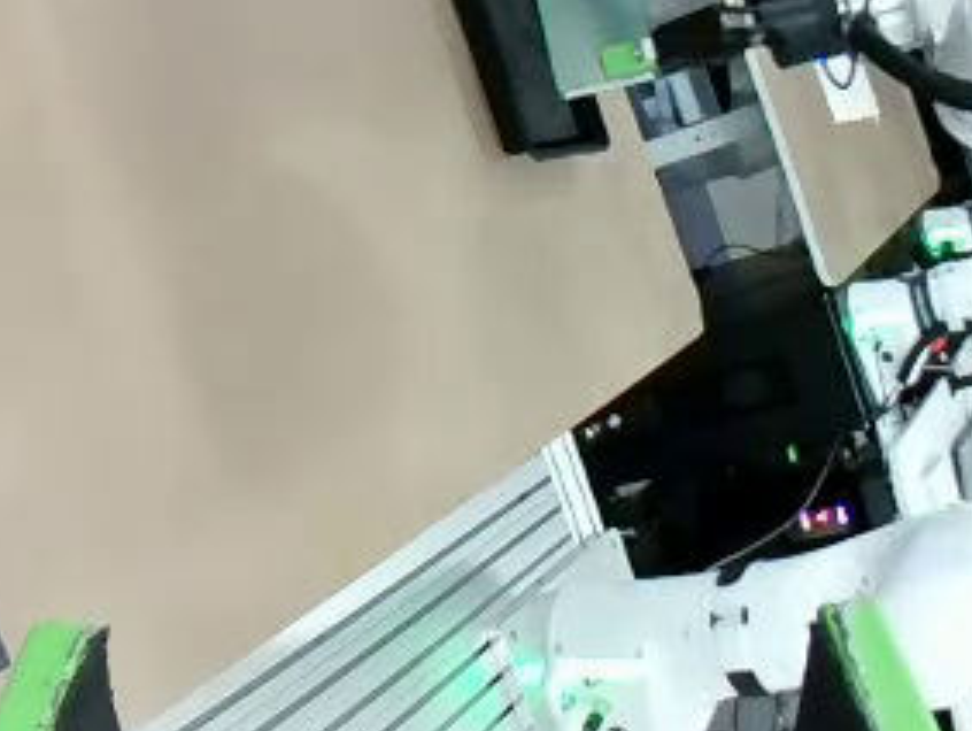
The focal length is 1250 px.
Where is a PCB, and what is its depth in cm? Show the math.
Position in the image: (591, 8)
Opposite edges: (543, 25), (644, 5)
Size in the image = √((644 - 543)² + (25 - 5)²) = 103 px
Physical size ≈ 8.1 cm
Distance from the camera = focal length · physical size / size in the image = 1250 · 8.1 / 103 = 98.3 cm
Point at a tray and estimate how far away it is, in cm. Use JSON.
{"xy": [501, 63], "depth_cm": 94.0}
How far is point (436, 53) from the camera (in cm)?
90.9
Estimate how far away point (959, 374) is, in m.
2.165
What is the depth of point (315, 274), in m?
0.729
